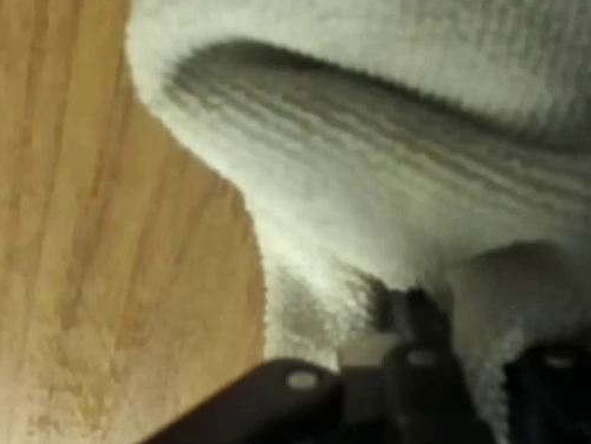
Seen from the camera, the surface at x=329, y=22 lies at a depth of 0.137 m.
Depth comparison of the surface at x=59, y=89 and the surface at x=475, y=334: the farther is the surface at x=59, y=89.
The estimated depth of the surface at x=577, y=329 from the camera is 0.147 m.
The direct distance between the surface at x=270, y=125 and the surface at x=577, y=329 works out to 0.063 m.
